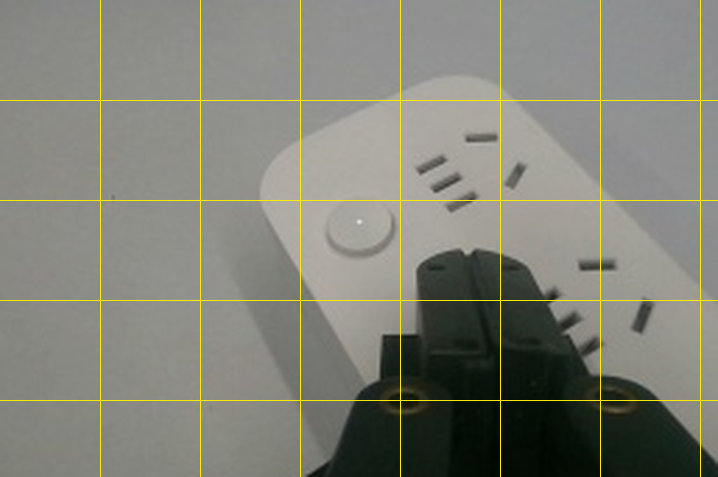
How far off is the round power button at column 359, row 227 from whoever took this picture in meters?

0.135 meters

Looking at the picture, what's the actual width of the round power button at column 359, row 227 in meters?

0.015 meters

